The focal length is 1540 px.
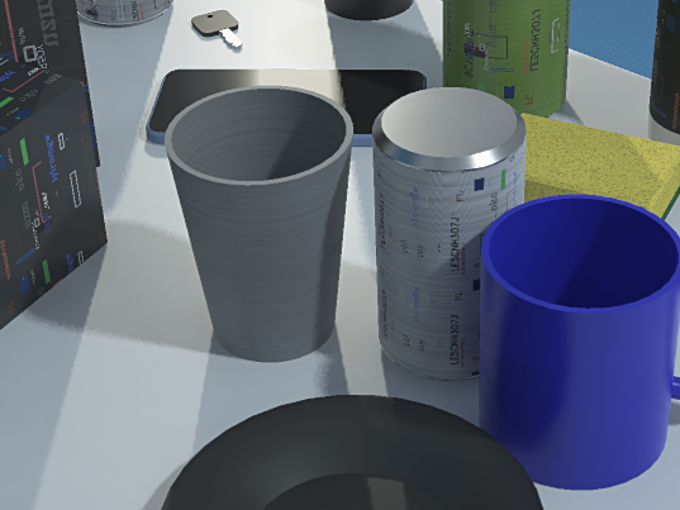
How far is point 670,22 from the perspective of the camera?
2.671 feet

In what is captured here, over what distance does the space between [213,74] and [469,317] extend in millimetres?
316

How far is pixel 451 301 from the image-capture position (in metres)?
0.677

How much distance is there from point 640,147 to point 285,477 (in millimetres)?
283

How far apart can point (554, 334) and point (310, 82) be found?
35.7 cm

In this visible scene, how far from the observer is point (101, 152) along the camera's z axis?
2.892 ft

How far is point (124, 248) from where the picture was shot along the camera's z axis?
80.4 centimetres

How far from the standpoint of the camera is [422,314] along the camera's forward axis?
68.5cm

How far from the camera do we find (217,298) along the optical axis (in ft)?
2.325

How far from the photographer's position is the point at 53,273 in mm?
775

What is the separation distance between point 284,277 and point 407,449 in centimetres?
9.5

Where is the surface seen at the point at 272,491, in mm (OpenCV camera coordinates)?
(-28, 100, 649)

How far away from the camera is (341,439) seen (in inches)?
26.18

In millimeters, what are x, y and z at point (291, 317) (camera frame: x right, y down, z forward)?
(-22, 29, 707)
